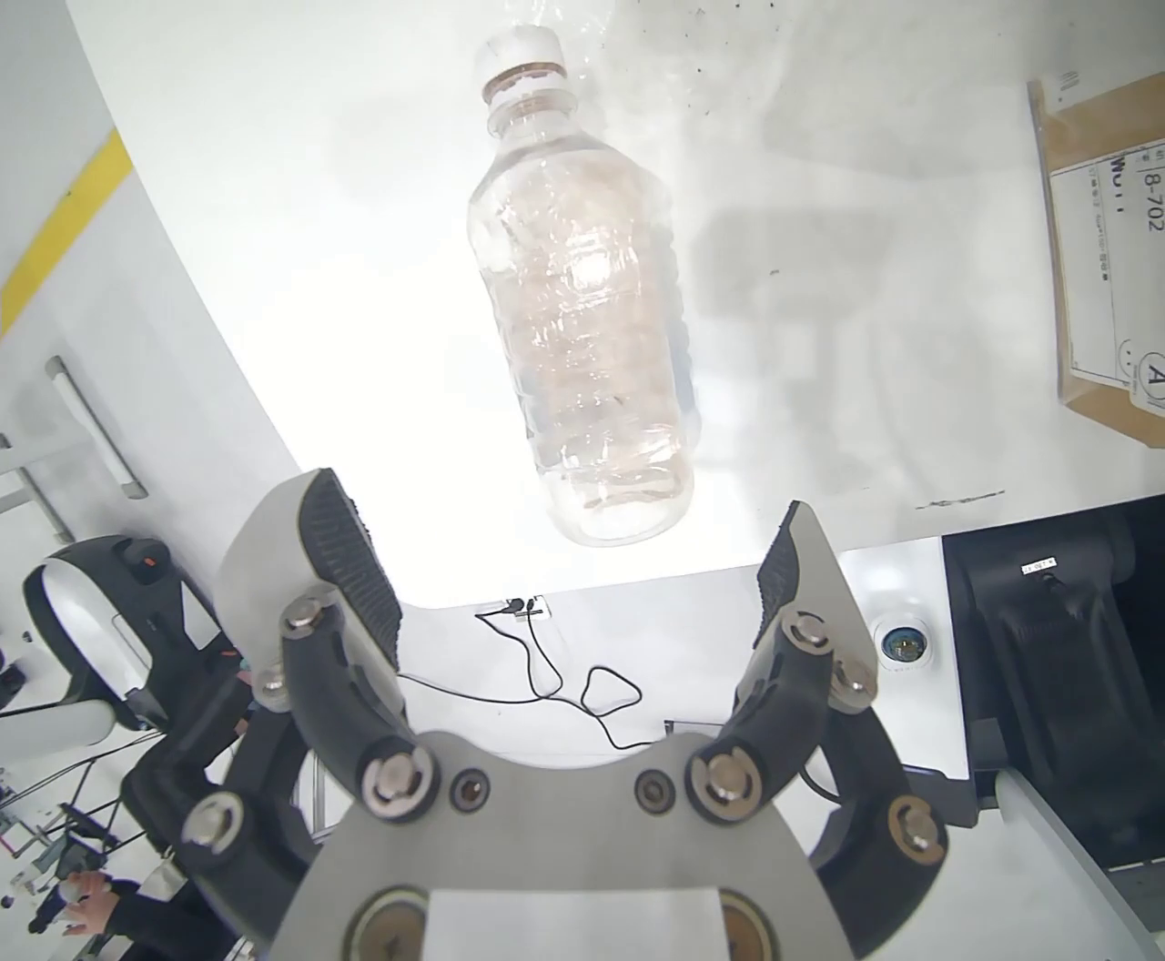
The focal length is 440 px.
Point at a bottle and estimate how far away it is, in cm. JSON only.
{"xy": [583, 300], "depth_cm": 15.1}
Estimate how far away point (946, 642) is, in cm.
50.0
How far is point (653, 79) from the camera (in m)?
0.158
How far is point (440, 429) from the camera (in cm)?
24.9
